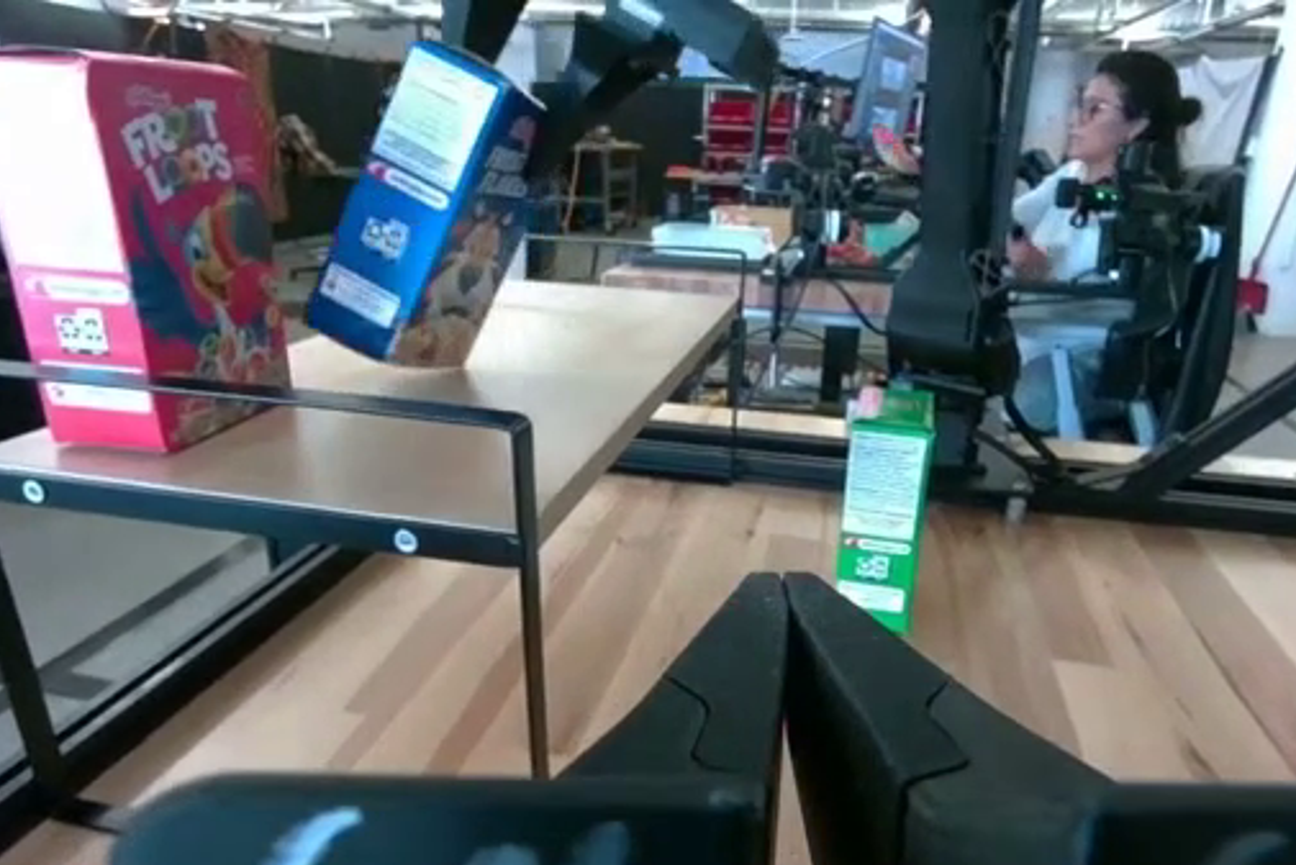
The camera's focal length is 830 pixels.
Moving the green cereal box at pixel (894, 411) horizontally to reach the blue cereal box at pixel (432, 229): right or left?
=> Left
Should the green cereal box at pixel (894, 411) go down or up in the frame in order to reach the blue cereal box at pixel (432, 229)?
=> Up
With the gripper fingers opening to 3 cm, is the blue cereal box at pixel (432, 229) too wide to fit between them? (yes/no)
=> Yes
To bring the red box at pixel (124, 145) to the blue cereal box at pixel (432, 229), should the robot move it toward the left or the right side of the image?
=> Right
